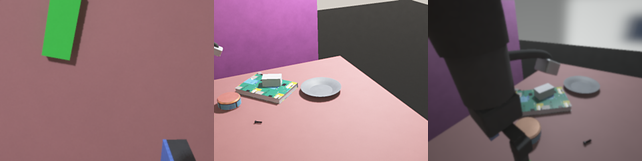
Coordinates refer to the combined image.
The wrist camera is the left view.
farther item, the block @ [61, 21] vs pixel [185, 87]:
pixel [185, 87]
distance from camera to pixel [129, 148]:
299 mm
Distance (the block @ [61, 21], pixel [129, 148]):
128 mm
